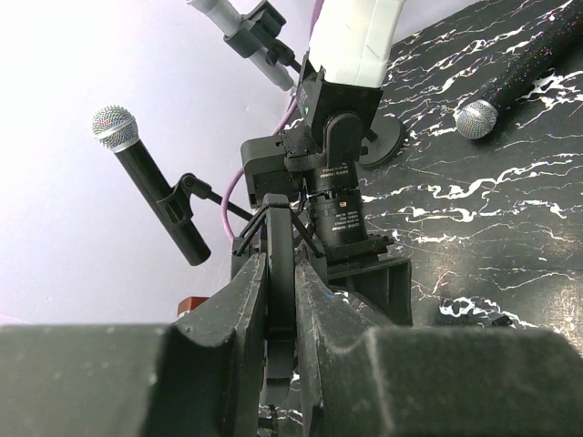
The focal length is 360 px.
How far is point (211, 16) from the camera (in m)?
0.486
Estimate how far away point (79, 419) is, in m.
0.029
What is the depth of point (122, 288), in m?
0.693
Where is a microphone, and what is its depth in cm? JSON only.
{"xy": [114, 127], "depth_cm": 40.1}
